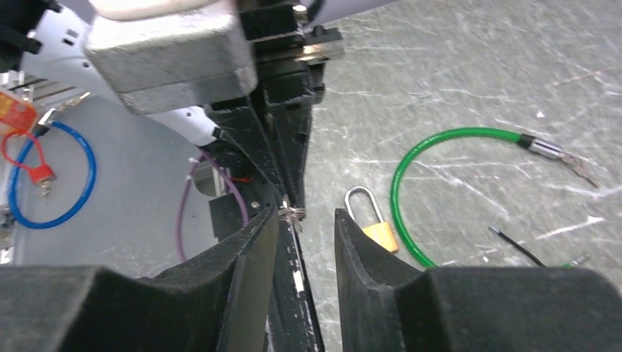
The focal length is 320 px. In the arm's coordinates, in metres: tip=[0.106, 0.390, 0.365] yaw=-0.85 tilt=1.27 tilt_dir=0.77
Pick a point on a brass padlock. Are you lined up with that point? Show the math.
Brass padlock: at (385, 236)
Where the gripper would land, going straight down: (354, 278)
Gap right in the image ≈ 0.049 m
Gap up in the image ≈ 0.057 m
Image right, in the arm's axes = (cos(yaw), sin(yaw)) = (cos(-0.85), sin(-0.85)) = (0.660, -0.751)
Image up, in the arm's axes = (-sin(yaw), cos(yaw)) = (0.751, 0.660)
Move = gap right × image right + gap up × image up = 0.049 × (0.660, -0.751) + 0.057 × (0.751, 0.660) = (0.075, 0.001) m
New position = tip + move = (0.106, 0.390) + (0.075, 0.001) = (0.181, 0.391) m
Distance to move = √(0.075² + 0.001²) = 0.075 m
Lined up (within 0.02 m)? 0.075 ≥ 0.02, so no
